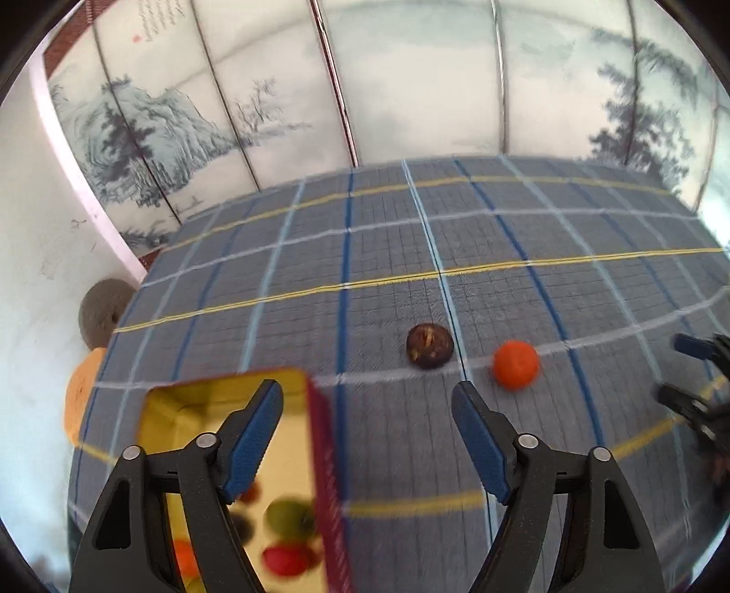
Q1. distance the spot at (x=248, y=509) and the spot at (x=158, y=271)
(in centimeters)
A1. distance from the spot at (x=248, y=509) to the spot at (x=158, y=271) is roughly 47.9 centimeters

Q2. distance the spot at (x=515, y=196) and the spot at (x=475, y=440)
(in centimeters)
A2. distance from the spot at (x=515, y=196) to the spot at (x=475, y=440) is roughly 40.9 centimeters

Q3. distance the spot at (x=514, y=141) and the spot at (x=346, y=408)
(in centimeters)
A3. distance from the spot at (x=514, y=141) to the spot at (x=346, y=408) is roughly 93.2 centimeters

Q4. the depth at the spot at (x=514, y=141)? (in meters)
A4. The spot at (x=514, y=141) lies at roughly 0.699 meters from the camera.

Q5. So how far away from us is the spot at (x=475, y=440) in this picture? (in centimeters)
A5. In camera coordinates, the spot at (x=475, y=440) has a depth of 8.4 centimeters.

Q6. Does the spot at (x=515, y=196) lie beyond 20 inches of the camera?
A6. No.

